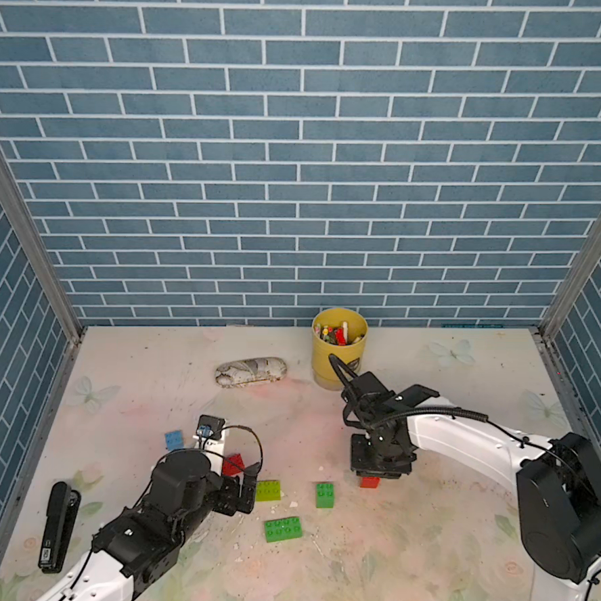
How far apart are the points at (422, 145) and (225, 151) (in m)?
0.36
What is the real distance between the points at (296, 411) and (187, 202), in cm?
48.7
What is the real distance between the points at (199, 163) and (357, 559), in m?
0.78
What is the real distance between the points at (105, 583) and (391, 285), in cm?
88.7
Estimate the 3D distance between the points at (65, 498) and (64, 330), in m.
0.49
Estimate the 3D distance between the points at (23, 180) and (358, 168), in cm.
64.9
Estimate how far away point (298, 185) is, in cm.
97.6
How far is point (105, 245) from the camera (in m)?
1.08
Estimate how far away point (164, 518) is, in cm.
60.1
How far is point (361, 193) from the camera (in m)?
0.99
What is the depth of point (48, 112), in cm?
87.2
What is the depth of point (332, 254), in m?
1.10
